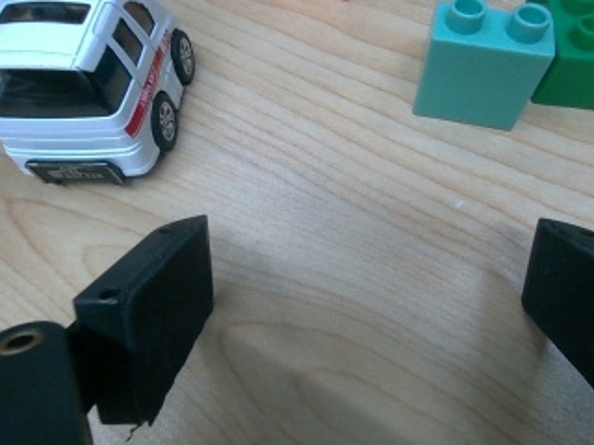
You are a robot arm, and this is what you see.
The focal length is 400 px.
Depth estimate for the teal brick @ (489, 62), please. A rough figure will do. 104 millimeters.
Ranking the spot at pixel (279, 162) and the car @ (84, 82) by distance from the camera, which comes out farther? The spot at pixel (279, 162).
Estimate the real-world distance between the car @ (84, 82) and the spot at pixel (583, 208). A rough figure will do. 133 millimeters.
How much distance separates the camera from the spot at pixel (333, 267)? A rough figure will do. 105 millimeters.
How far away from the viewer does the spot at pixel (583, 208) sit? A rough figure will do. 108 millimeters.
